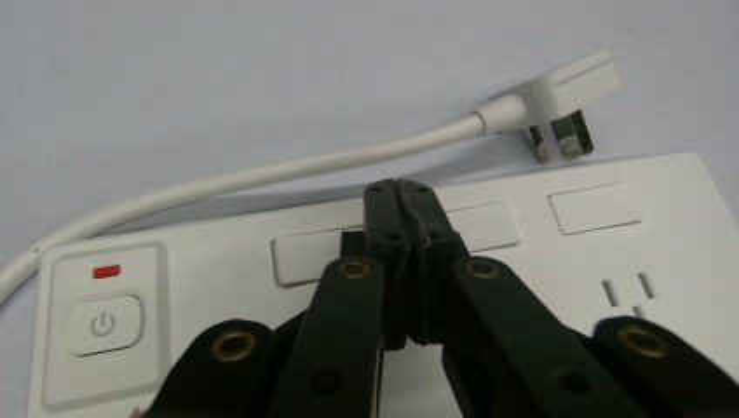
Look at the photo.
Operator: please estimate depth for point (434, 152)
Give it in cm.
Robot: 15.3 centimetres
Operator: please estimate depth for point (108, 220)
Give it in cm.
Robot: 12.5 centimetres
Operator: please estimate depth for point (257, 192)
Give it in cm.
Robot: 14.1 centimetres
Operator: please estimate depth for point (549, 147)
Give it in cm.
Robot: 15.2 centimetres
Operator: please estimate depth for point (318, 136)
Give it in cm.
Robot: 15.1 centimetres
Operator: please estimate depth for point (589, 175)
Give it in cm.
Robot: 12.7 centimetres
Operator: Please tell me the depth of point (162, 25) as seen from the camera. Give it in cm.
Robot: 16.3 centimetres
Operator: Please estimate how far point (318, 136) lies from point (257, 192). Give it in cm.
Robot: 3.3 centimetres
